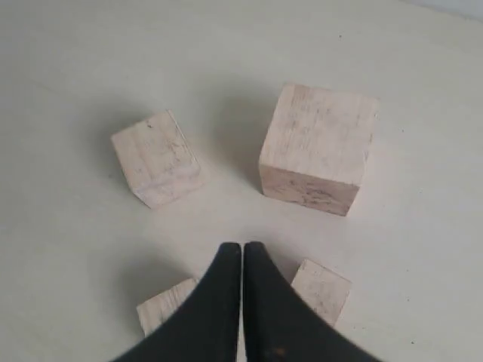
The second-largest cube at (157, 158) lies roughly 20.2 centimetres from the fingertips.
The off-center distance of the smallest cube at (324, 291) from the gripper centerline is 6.1 centimetres to the right.
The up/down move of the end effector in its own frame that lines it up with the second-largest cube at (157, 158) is 2.9 centimetres down.
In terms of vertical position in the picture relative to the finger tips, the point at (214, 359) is further down.
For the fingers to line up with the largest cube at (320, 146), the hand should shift 6.0 centimetres to the right.
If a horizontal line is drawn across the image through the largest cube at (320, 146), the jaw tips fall below it.
